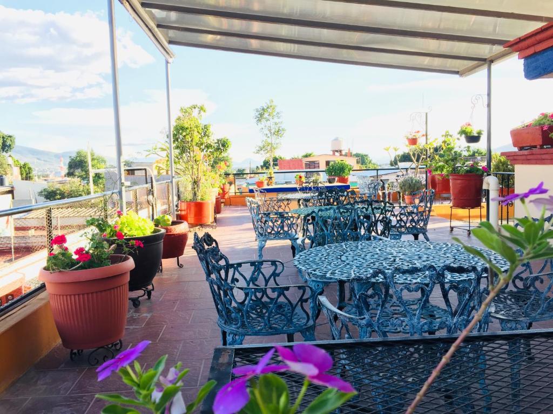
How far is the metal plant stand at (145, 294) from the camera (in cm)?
394.7
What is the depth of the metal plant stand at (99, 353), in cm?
278.3
